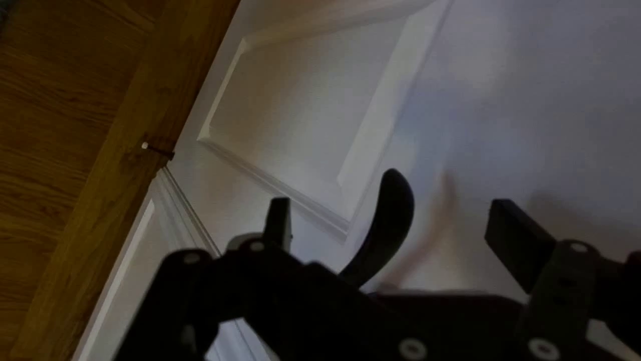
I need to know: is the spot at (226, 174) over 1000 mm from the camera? no
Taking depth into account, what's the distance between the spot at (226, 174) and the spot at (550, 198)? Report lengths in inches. approximately 19.0 in
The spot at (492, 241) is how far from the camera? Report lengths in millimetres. approximately 158 mm
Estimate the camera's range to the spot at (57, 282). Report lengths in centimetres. approximately 95.7 cm
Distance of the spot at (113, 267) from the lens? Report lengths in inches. approximately 39.9 in
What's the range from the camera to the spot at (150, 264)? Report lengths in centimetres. approximately 73.9 cm
